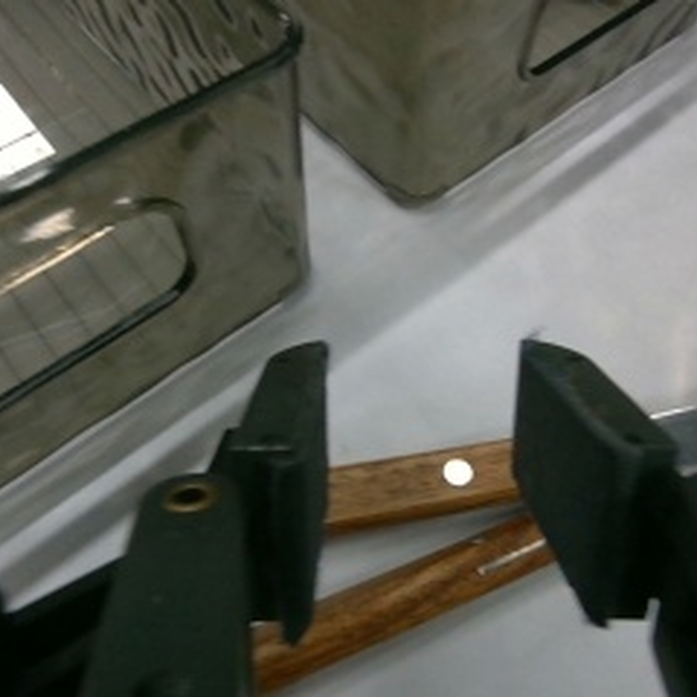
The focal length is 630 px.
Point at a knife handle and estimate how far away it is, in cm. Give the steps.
Position in the image: (410, 486)
Opposite edges: (414, 453), (425, 519)
Apparent size = sqrt((425 - 414)**2 + (519 - 453)**2) = 67 px
Physical size ~ 1.5 cm
Depth = focal length * physical size / apparent size = 630 * 1.5 / 67 = 14.1 cm
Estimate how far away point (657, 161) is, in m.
0.20
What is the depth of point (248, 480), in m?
0.07
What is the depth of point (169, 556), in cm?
6.2
